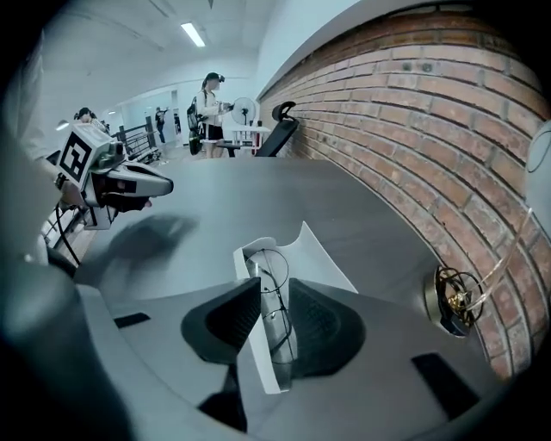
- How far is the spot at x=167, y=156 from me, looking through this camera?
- 280.1 cm
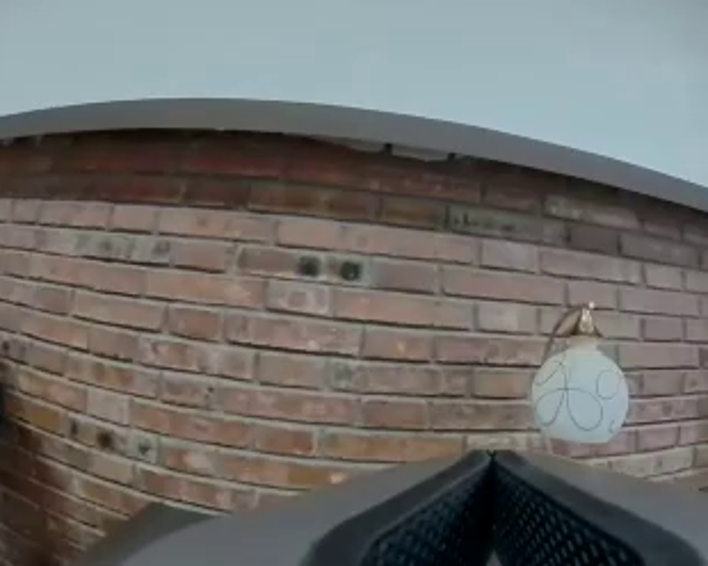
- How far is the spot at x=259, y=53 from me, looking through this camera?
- 52.9 cm
